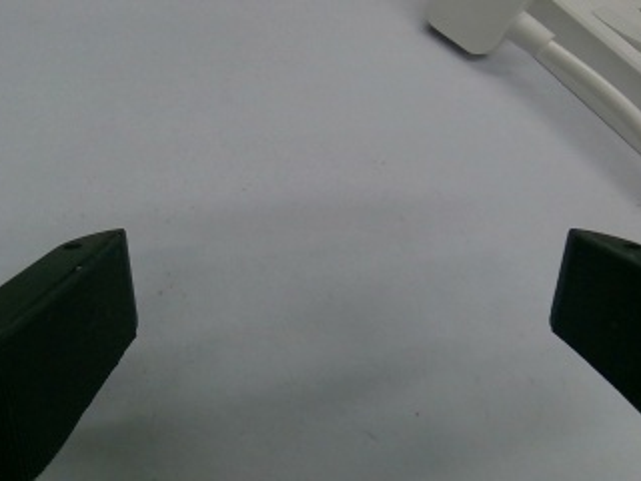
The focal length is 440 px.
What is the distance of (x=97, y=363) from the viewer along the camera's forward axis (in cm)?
7.4

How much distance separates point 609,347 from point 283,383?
0.243 ft

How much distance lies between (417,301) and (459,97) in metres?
0.099

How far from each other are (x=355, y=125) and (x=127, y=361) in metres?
0.111

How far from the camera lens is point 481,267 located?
144mm

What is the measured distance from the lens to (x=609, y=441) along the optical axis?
0.123 meters

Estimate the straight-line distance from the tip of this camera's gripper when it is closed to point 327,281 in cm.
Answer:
1.9

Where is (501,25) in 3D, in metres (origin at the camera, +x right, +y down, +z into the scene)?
(0.077, -0.091, 0.184)

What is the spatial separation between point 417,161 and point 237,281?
8.1 centimetres

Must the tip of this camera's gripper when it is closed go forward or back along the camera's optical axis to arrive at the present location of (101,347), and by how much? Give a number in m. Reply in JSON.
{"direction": "back", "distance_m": 0.038}

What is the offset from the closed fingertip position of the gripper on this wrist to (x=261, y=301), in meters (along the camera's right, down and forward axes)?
(-0.025, 0.010, 0.011)

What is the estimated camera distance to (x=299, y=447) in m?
0.108

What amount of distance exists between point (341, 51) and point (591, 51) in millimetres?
109

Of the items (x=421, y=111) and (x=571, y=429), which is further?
(x=421, y=111)

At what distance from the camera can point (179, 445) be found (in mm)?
103

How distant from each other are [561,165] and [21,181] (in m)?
0.194

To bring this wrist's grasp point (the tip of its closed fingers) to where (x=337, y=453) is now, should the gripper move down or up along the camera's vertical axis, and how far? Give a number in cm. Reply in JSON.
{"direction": "down", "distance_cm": 4.6}

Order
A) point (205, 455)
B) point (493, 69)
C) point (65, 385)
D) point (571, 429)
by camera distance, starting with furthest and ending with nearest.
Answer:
1. point (493, 69)
2. point (571, 429)
3. point (205, 455)
4. point (65, 385)

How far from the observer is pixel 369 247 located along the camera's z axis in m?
0.140

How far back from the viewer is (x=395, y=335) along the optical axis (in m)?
0.127

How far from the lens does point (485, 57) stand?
0.202 m

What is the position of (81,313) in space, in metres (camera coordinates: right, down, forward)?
(-0.039, 0.012, 0.070)

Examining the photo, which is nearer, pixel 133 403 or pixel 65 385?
pixel 65 385

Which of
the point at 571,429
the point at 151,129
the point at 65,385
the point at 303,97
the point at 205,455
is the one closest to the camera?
the point at 65,385

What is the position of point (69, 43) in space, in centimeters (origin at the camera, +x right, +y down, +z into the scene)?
(-9.3, -7.3, 15.8)

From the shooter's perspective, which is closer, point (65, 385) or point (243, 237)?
point (65, 385)

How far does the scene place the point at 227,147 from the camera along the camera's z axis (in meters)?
0.148
